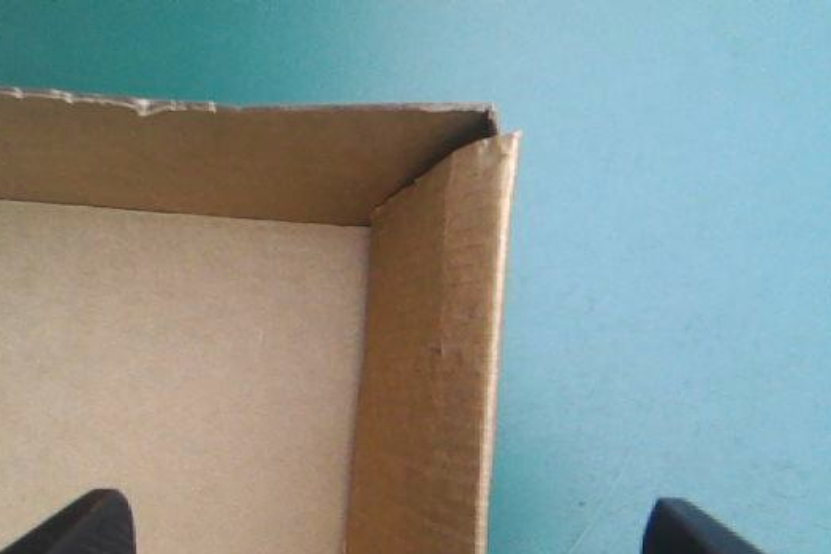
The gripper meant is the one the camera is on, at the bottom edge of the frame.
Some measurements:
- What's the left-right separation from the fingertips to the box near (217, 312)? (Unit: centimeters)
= left by 6
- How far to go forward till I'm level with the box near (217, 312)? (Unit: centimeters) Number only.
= 17
